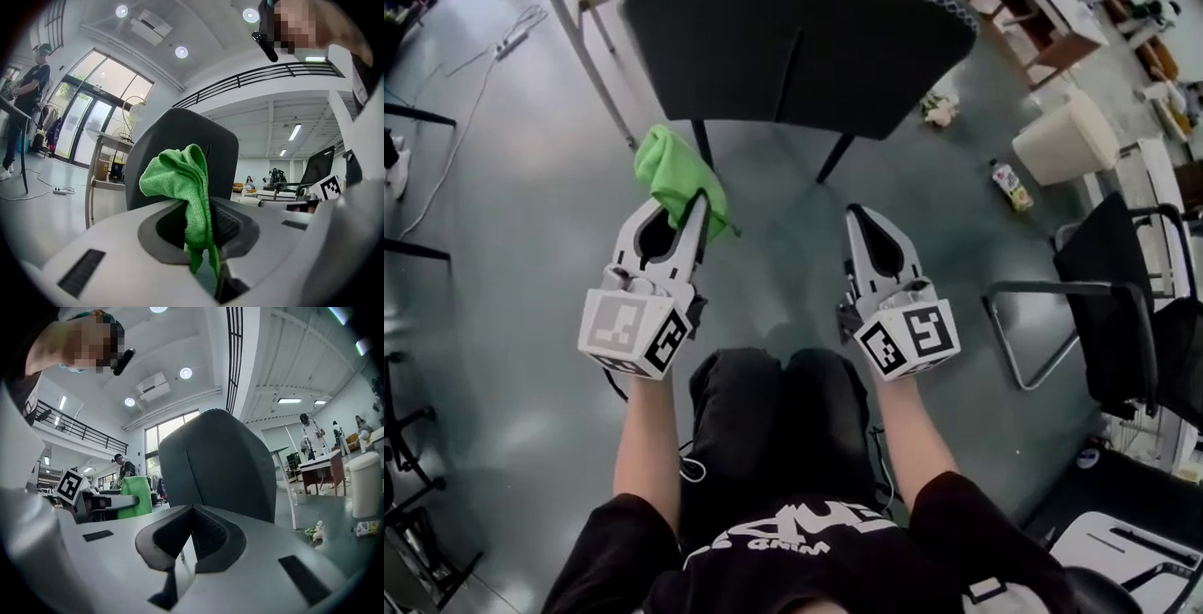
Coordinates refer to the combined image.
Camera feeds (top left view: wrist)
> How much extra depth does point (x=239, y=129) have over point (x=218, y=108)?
119 centimeters.
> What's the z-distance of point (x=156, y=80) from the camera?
The camera is 344 centimeters from point (x=156, y=80).
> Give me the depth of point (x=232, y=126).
The camera is 325 centimeters from point (x=232, y=126).
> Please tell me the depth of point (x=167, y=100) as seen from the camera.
Its depth is about 390 centimeters.
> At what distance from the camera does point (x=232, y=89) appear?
219 centimeters from the camera.
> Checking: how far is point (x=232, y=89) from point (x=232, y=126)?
Looks like 141 centimeters.
